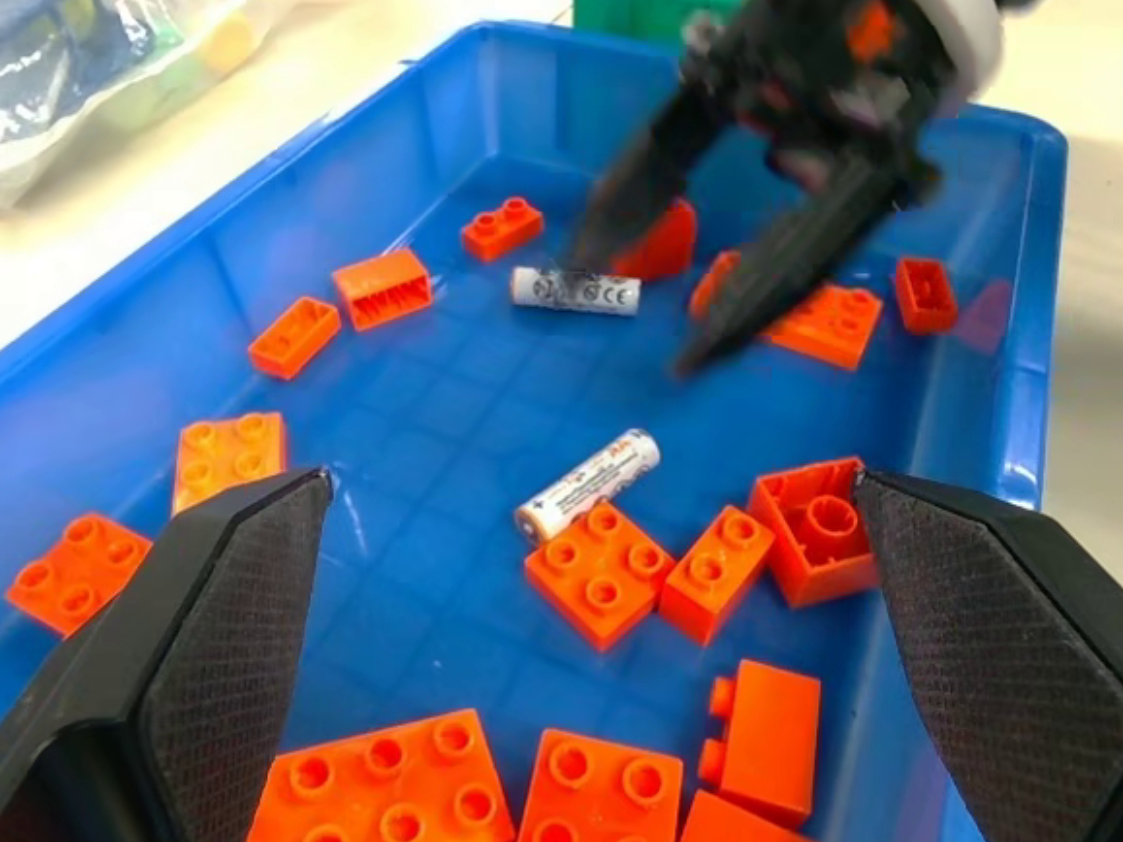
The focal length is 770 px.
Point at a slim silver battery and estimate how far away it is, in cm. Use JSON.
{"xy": [633, 453], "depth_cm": 22.1}
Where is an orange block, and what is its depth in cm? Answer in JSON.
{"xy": [598, 825], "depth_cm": 15.1}
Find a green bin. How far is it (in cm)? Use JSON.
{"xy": [633, 0], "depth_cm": 30.7}
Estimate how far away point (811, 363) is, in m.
0.26
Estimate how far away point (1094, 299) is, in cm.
28.0
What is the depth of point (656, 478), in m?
0.23
